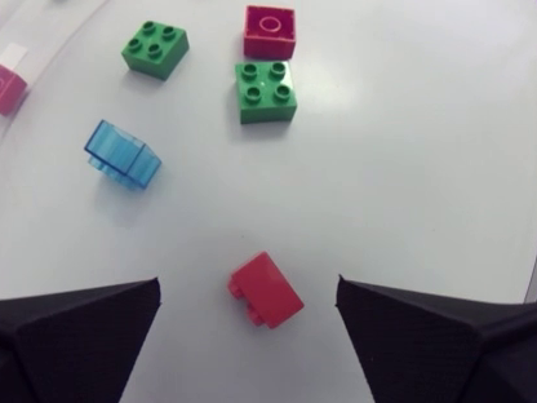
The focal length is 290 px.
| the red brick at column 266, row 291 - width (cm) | 2.2 |
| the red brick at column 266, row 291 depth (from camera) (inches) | 5.0 |
